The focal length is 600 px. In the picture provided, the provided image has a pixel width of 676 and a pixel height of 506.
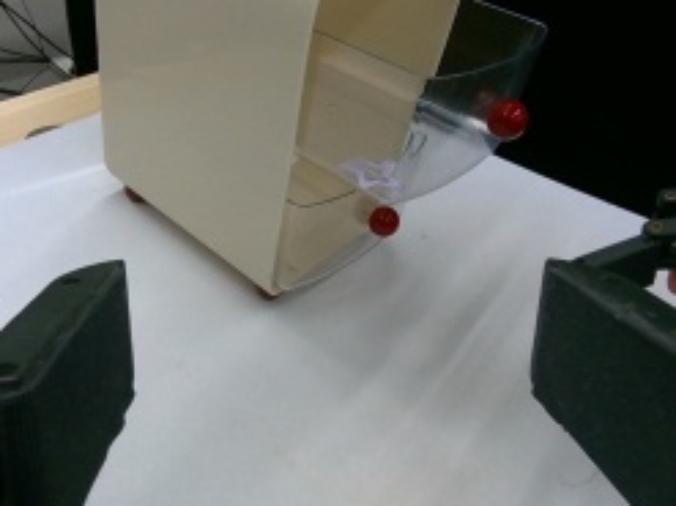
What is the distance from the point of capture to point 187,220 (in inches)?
13.79

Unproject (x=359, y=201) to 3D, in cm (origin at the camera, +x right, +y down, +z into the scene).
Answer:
(1.1, -2.9, 33.2)

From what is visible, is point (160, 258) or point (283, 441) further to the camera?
point (160, 258)

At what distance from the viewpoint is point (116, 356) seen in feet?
0.288

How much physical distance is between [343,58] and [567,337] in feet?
0.564

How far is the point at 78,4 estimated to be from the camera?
1.421 metres

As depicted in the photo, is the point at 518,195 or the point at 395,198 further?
the point at 518,195

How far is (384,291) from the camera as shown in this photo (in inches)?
14.95

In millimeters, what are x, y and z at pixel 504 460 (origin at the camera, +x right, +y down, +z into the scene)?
(82, 103, 301)

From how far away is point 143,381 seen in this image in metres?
0.291

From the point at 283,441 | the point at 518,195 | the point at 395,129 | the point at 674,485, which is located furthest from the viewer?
the point at 518,195

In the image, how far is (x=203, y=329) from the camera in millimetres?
325

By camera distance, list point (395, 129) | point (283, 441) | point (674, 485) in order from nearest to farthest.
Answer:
point (674, 485) → point (395, 129) → point (283, 441)

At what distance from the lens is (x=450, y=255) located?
1.383 ft

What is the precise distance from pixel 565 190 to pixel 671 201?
11.08 inches

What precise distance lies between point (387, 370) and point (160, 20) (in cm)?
21.8

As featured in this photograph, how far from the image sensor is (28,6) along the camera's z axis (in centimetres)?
188.4

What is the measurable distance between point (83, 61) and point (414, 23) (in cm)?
140.1

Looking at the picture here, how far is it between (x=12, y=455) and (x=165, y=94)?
0.276 meters

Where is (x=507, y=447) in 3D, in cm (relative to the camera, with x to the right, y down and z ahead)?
(8.5, 9.8, 30.8)

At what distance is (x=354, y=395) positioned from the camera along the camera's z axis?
1.025 ft

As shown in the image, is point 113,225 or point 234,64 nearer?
point 234,64

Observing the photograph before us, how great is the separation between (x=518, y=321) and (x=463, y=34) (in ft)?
0.580
